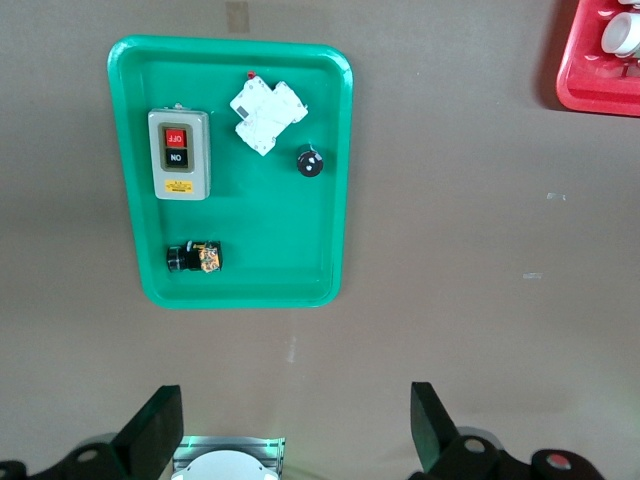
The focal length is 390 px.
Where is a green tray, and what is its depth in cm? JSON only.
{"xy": [276, 219], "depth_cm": 51.9}
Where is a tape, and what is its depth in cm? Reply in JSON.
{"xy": [241, 19], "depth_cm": 42.2}
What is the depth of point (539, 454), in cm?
9.9
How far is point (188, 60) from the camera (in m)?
0.428
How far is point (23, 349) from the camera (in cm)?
56.5
